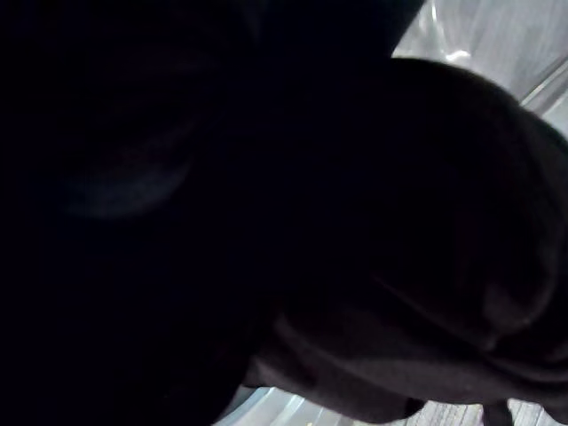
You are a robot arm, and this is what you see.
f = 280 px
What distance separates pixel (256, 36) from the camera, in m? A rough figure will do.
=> 0.09 m
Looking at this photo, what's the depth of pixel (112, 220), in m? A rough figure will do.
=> 0.08 m
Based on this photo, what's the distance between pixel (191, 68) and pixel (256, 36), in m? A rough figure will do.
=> 0.02 m
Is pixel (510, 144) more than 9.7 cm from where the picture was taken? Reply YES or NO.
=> NO
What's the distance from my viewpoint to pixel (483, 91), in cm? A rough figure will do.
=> 6 cm
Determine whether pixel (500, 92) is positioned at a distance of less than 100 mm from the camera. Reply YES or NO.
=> YES
